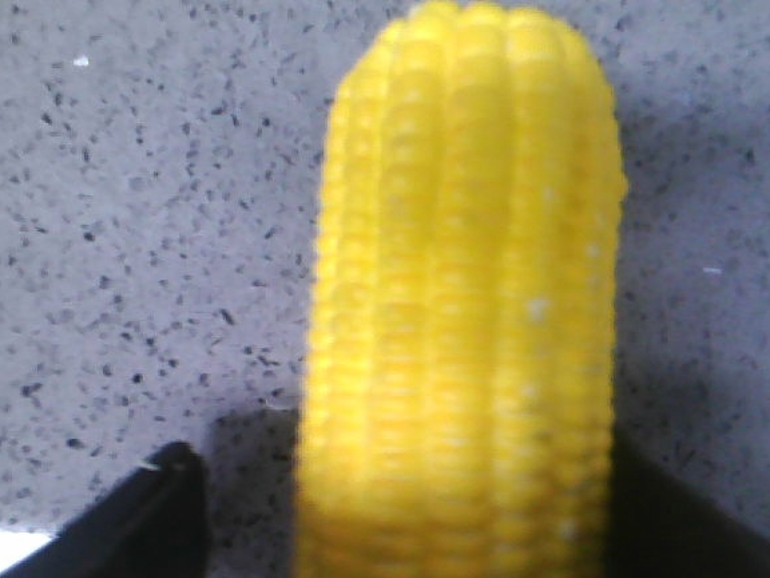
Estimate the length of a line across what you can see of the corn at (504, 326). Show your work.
Physical span ≈ 4.6 cm
Edges: (310, 318), (613, 331)
Apparent span = √((613 − 310)² + (331 − 318)²) = 303 px
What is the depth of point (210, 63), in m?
0.144
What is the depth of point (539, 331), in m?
0.090
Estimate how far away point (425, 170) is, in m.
0.092
